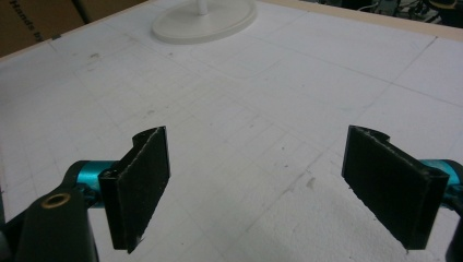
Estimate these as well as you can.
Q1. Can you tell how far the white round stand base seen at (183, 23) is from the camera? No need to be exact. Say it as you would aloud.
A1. Forty-five centimetres.

